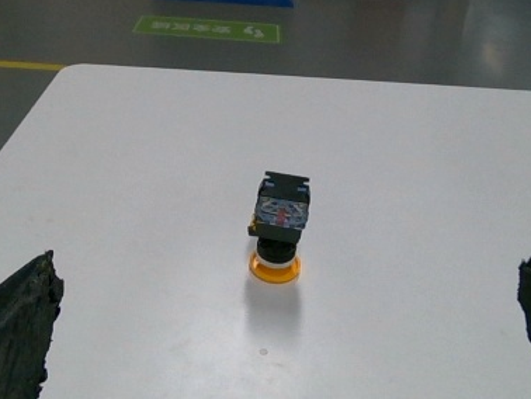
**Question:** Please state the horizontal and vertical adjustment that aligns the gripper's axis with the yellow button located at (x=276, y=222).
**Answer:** right: 0.019 m; down: 0.146 m

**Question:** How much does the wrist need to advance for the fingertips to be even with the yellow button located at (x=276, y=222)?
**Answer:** 0.215 m

